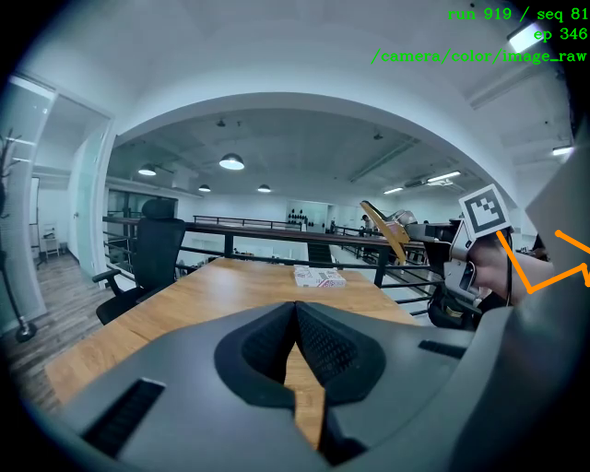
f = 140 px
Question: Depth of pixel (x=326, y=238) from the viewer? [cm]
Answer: 107.1

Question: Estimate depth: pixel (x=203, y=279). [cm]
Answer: 60.2

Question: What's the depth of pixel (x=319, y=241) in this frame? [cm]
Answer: 107.5

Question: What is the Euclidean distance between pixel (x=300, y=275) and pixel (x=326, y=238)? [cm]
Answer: 44.6

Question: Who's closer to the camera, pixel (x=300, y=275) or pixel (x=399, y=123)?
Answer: pixel (x=300, y=275)

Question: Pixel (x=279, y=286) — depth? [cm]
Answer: 66.0

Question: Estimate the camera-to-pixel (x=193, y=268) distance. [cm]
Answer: 122.3

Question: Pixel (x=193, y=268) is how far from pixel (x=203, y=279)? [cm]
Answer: 87.1

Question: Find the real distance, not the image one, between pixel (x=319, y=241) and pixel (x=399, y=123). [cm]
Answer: 154.9

